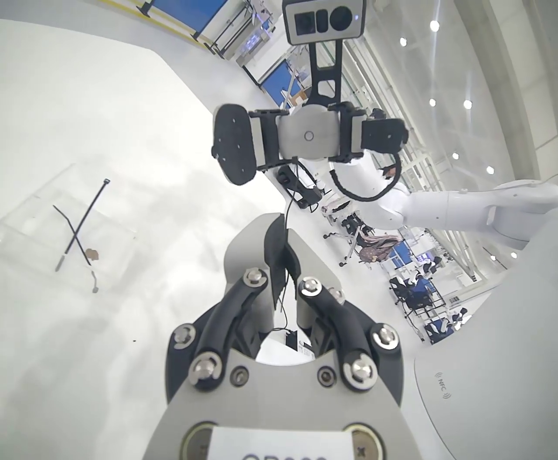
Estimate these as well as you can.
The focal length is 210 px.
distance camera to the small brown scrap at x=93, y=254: 20 centimeters
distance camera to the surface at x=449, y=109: 406 centimeters
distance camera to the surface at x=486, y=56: 311 centimeters
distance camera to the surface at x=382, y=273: 459 centimeters
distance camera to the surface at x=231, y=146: 15 centimeters
